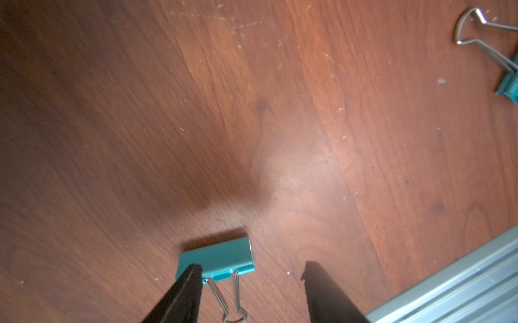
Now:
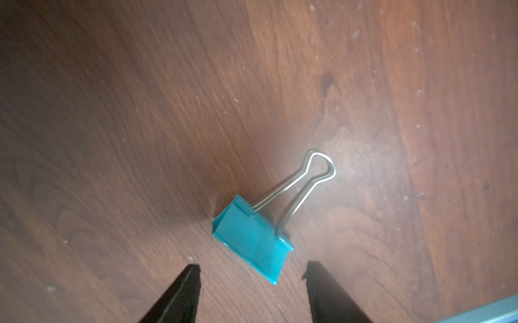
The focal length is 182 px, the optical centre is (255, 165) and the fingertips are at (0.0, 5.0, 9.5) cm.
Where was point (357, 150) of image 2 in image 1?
[296, 162]
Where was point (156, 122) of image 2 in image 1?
[106, 155]
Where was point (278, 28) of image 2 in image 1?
[212, 65]
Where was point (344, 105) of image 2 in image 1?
[280, 126]
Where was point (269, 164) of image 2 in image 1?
[220, 183]
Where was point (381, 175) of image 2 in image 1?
[320, 182]
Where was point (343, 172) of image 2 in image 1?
[288, 182]
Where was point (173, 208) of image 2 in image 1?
[133, 233]
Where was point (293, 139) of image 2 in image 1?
[239, 159]
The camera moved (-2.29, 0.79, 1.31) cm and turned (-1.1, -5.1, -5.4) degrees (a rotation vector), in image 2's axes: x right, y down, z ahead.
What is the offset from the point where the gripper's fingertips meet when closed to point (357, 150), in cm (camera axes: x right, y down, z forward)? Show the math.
In image 1: (296, 162)
Lens distortion: small
Corrected for the turn = (296, 162) rotated by (1.1, 5.1, 5.4) degrees = (314, 163)
Parallax in x = 314 - 357 = -43 px
Pixels from centre = 314 - 255 = 59 px
Depth = (focal length * move right - pixels from centre * move ahead) / parallax = (182 * (-2.29) - 59 * 1.31) / (-43) = (-416.78 - 77.29) / (-43) = -494.07 / (-43) = 11.5 cm
Right of the camera = (x - centre x) * depth / focal length = (357 - 255) * 11.5 / 182 = 6.4 cm
Down from the camera = (y - centre y) * depth / focal length = (150 - 165) * 11.5 / 182 = -0.9 cm
From the fingertips = (right, down, depth) - fingertips = (6.4, -0.9, 11.5) - (0.0, 5.0, 9.5) = (6.4, -5.9, 2.0) cm
Is that point where the fingertips would close? no
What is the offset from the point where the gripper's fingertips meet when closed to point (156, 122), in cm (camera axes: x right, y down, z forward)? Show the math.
In image 1: (106, 155)
Lens distortion: small
Corrected for the turn = (106, 155) rotated by (1.1, 5.1, 5.4) degrees = (133, 140)
Parallax in x = 133 - 156 = -23 px
Pixels from centre = 133 - 255 = -122 px
Depth = (focal length * move right - pixels from centre * move ahead) / parallax = (182 * (-2.29) - (-122) * 1.31) / (-23) = (-416.78 - (-159.82)) / (-23) = -256.96 / (-23) = 11.2 cm
Right of the camera = (x - centre x) * depth / focal length = (156 - 255) * 11.2 / 182 = -6.1 cm
Down from the camera = (y - centre y) * depth / focal length = (122 - 165) * 11.2 / 182 = -2.6 cm
From the fingertips = (right, down, depth) - fingertips = (-6.1, -2.6, 11.2) - (0.0, 5.0, 9.5) = (-6.1, -7.6, 1.7) cm
Is that point where the fingertips would close? no
